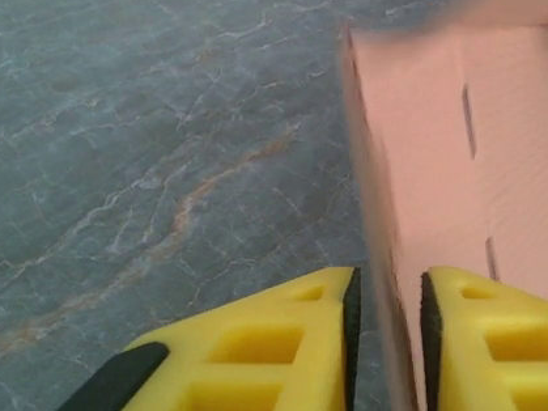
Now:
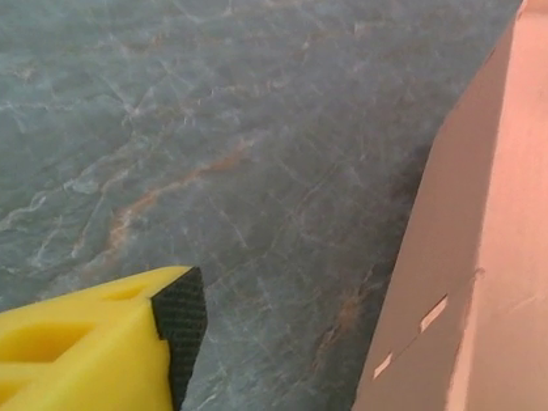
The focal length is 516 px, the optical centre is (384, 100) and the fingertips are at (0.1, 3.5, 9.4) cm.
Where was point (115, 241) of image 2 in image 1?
[179, 224]
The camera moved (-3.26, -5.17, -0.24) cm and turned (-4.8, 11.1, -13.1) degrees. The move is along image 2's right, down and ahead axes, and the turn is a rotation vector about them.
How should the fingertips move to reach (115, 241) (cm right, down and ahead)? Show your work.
In image 1: (179, 224)
Lens distortion: small
Corrected for the turn = (179, 224) rotated by (4.8, -11.1, 13.1) degrees = (35, 124)
Disparity in y = 124 - 241 = -117 px
Pixels from centre = 124 - 100 = 24 px
Depth = (focal length * move down - pixels from centre * move ahead) / disparity = (516 * (-5.17) - 24 * (-0.24)) / (-117) = (-2667.72 - (-5.76)) / (-117) = -2661.96 / (-117) = 22.8 cm
Right of the camera ~ -12.1 cm
Down from the camera ~ 6.3 cm
From the fingertips = (right, down, depth) - fingertips = (-12.1, 6.3, 22.8) - (0.1, 3.5, 9.4) = (-12.2, 2.8, 13.4) cm
If I closed now, would that point be between the fingertips? no
